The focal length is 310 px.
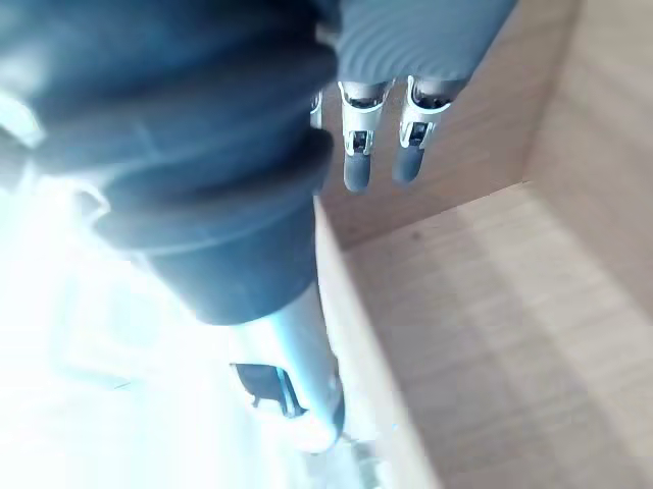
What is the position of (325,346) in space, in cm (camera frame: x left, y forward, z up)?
(-0.3, 10.4, -3.1)

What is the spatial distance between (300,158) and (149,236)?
0.033m

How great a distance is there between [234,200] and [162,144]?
0.017 metres

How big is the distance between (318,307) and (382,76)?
0.222 ft

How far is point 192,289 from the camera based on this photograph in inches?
3.01

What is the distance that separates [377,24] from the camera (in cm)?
6.8

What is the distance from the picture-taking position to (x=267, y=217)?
0.068 metres

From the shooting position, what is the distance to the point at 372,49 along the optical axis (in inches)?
2.82

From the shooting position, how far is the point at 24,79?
4.1cm

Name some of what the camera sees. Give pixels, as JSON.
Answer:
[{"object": "wooden panel", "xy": [511, 305]}]

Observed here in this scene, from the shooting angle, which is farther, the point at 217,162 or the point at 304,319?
the point at 304,319

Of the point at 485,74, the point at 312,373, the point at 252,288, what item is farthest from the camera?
the point at 485,74

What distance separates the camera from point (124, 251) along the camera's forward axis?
61 mm

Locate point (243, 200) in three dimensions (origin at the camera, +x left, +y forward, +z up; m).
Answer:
(0.015, 0.062, 0.011)

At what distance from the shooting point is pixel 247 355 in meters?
0.097

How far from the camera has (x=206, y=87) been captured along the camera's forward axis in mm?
46

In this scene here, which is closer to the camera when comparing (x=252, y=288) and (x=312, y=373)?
(x=252, y=288)

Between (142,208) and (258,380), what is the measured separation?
0.074 m
